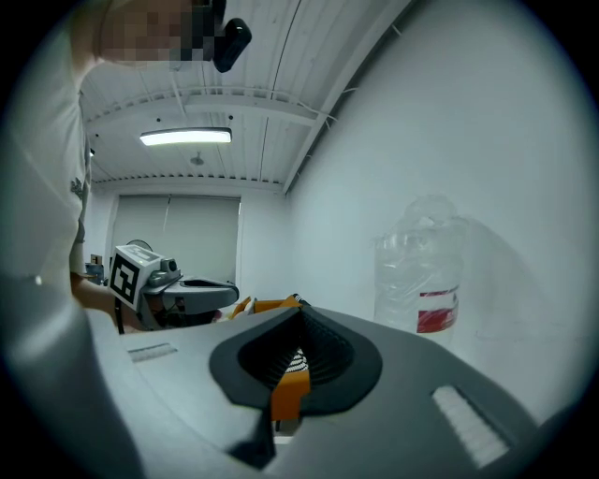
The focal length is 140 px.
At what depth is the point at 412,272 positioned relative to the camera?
281 mm

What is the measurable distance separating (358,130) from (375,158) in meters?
0.39

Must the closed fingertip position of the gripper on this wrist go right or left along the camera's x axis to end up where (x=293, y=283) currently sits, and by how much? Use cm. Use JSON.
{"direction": "left", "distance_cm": 14.8}

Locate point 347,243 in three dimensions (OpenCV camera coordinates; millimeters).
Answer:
(366, 57, 1100)

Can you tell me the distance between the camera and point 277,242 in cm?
298.2

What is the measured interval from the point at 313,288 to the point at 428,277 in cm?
152.5

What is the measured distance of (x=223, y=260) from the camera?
2.84m

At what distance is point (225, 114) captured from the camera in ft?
4.29

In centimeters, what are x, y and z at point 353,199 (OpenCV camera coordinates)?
(40.5, -29.1, 106.2)

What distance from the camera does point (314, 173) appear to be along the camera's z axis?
6.161 feet

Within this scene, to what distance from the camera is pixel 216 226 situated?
2.90 metres

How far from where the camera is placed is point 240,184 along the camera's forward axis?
9.692 ft

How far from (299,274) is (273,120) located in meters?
2.25

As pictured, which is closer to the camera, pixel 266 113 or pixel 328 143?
pixel 266 113

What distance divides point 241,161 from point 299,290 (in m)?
2.50

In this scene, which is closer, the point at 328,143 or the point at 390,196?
the point at 390,196

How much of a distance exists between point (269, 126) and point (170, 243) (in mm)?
3134

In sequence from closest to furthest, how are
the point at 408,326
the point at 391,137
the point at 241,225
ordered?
the point at 408,326 → the point at 391,137 → the point at 241,225

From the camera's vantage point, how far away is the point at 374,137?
80.8 centimetres

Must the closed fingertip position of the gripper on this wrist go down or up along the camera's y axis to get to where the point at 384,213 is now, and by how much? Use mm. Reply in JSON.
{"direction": "up", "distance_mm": 189}

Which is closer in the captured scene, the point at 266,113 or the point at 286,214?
the point at 266,113

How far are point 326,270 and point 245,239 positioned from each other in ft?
6.70

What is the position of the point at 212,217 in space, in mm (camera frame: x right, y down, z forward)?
(-2031, -437, 2909)

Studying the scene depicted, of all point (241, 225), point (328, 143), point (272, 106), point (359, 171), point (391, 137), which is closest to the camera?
point (391, 137)

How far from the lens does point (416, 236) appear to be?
0.29 m

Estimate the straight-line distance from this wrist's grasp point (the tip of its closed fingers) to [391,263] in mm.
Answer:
334

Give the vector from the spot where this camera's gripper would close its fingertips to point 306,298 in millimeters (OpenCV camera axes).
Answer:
(70, 809, 1754)
